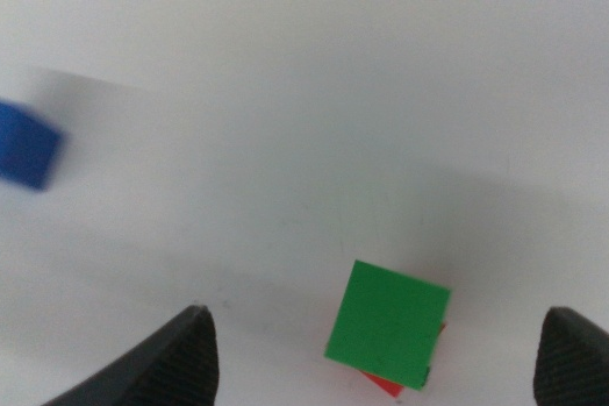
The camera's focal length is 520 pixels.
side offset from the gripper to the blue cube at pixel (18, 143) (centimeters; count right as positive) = -23.0
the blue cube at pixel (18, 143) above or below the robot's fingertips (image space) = above
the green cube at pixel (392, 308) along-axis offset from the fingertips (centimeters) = 12.4
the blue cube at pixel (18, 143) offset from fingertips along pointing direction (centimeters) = 24.7
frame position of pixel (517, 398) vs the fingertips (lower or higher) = lower
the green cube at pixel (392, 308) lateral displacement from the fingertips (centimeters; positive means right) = 1.5
